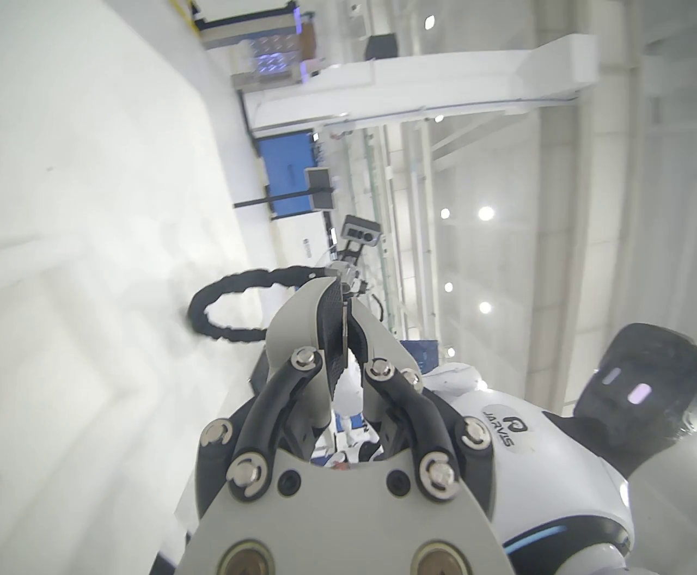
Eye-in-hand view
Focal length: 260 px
Q1. What's the depth to the flat key located at (x=345, y=333)? (Unit: centimeters)
A1. 12.3

Q2. Checking: how far is the flat key located at (x=345, y=333) from the spot at (x=563, y=164)? (Unit: centimeters)
A2. 509.4

Q3. Work out how far the spot at (x=161, y=302) is from the spot at (x=127, y=475). (Unit: centimeters)
A3. 19.7

